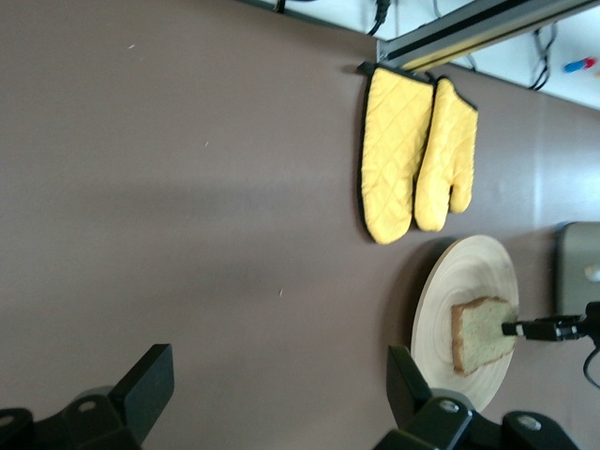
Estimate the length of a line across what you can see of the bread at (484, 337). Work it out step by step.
Physical size ≈ 11.5 cm
Edge pixels: (484, 297), (484, 365)
Size in the image = 365 − 297 = 68 px
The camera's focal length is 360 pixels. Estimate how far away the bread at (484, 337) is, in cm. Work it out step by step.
Depth = focal length × physical size ÷ size in the image = 360 × 11.5 ÷ 68 = 60.9 cm
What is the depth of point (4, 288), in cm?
27.4
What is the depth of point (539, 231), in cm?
79.4
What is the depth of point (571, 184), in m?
0.89
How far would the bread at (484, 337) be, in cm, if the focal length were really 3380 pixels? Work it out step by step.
Depth = focal length × physical size ÷ size in the image = 3380 × 11.5 ÷ 68 = 571.6 cm
